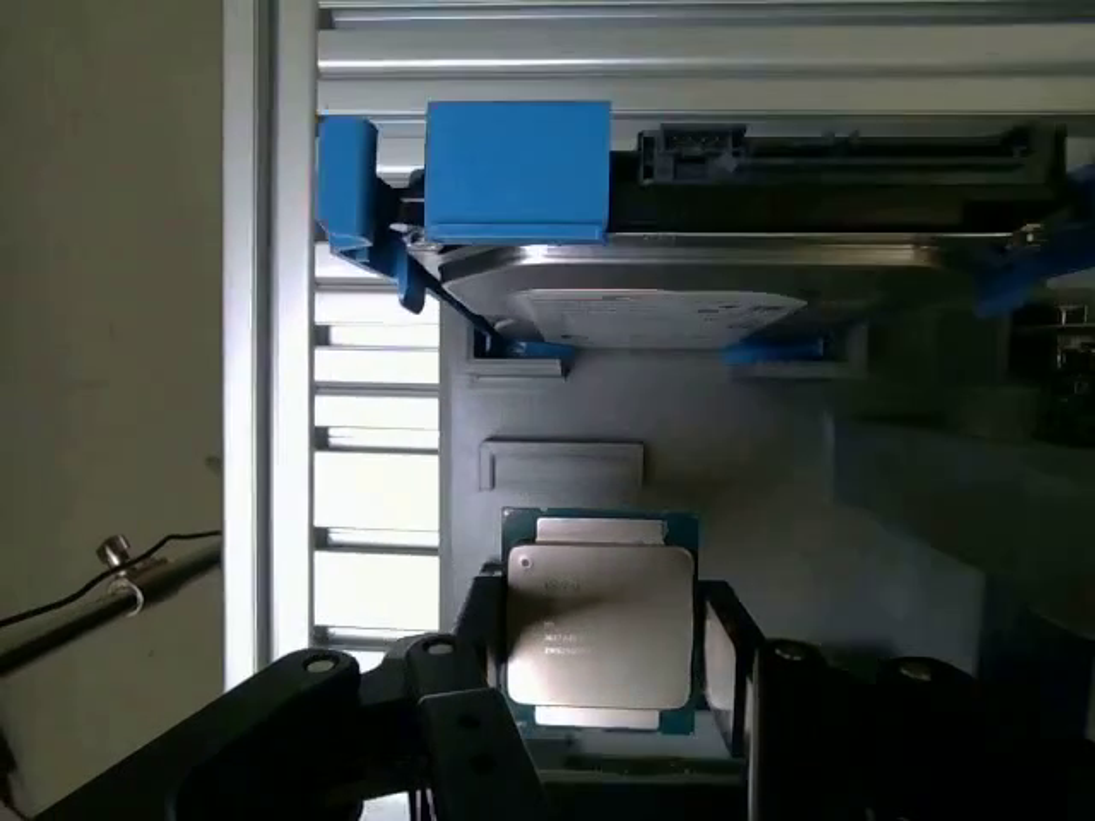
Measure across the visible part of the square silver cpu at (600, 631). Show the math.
Physical size ≈ 3.4 cm
Edges: (600, 544), (600, 707)
Size in the image = 707 - 544 = 163 px
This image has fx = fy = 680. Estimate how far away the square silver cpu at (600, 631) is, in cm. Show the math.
Distance from the camera = focal length * physical size / size in the image = 680 * 3.4 / 163 = 14.2 cm
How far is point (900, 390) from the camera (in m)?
0.24
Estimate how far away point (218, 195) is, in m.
1.12
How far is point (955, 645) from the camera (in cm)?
23.6
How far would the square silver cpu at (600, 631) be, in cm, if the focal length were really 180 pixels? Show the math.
Distance from the camera = focal length * physical size / size in the image = 180 * 3.4 / 163 = 3.8 cm
